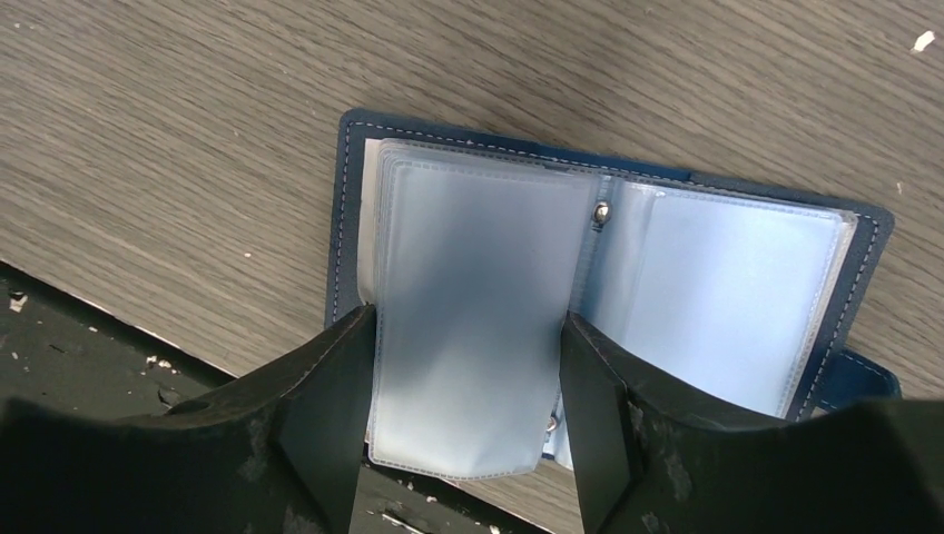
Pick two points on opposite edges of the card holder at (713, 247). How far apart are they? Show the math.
Real size: about 17.4 cm
Edge pixels: (330, 281), (893, 379)
Apparent size = sqrt((893 - 330)^2 + (379 - 281)^2) = 571 px
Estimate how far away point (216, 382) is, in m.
0.17
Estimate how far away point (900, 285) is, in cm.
14.1
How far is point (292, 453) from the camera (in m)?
0.08
